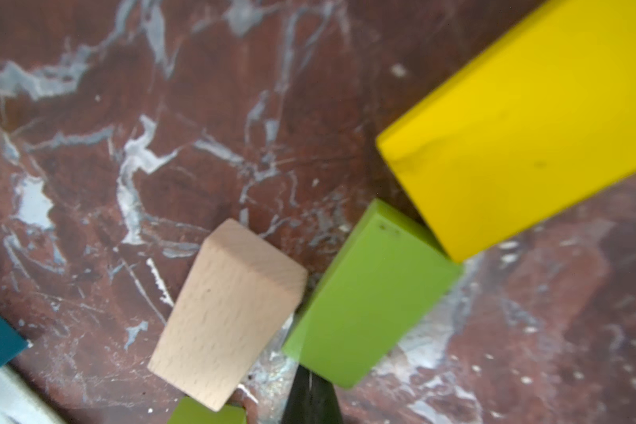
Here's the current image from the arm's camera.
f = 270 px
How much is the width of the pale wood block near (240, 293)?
~28 millimetres
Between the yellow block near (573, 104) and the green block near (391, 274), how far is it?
~43 millimetres
